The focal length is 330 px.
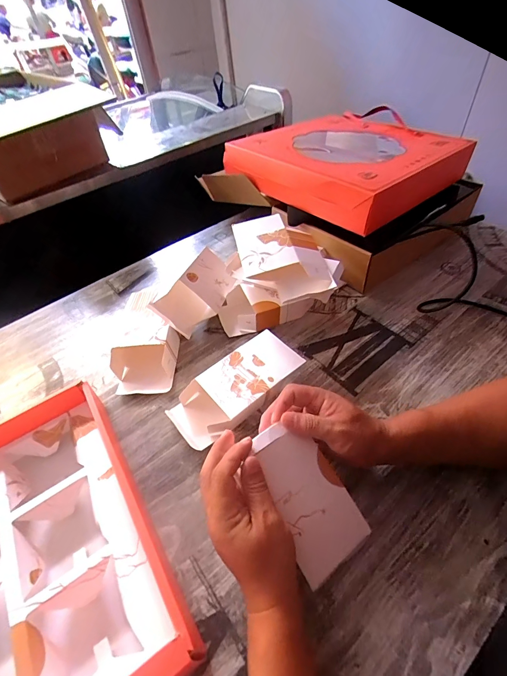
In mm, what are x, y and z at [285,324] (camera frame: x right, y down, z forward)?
(56, -25, 589)

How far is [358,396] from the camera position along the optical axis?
0.480 metres

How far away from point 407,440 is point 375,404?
0.346 ft

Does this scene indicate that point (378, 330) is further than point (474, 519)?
Yes

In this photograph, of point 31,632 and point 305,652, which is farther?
point 31,632

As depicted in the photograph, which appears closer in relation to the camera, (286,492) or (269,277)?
(286,492)

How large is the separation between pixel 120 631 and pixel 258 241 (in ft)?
1.681

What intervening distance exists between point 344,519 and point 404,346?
294 millimetres

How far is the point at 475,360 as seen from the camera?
505 millimetres

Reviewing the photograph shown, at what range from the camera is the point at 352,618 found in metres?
0.321

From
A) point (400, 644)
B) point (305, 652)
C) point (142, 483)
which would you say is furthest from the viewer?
point (142, 483)

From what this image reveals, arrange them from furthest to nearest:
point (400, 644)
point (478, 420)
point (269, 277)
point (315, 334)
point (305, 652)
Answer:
point (315, 334) → point (269, 277) → point (478, 420) → point (400, 644) → point (305, 652)

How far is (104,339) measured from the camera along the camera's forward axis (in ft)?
1.902

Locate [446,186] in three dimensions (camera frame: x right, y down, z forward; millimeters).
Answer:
(382, -300, 661)

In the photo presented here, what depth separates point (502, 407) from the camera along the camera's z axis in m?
0.365

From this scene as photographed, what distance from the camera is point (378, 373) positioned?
50.2 centimetres

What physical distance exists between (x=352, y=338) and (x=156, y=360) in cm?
31.9

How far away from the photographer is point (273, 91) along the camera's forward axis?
1117 millimetres

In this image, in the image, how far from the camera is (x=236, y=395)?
1.438ft

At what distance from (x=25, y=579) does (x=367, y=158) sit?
89.6cm

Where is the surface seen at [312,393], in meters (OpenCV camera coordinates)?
(0.067, 0.063, 0.380)

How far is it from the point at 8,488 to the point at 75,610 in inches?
6.39

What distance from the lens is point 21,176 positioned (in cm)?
84.7
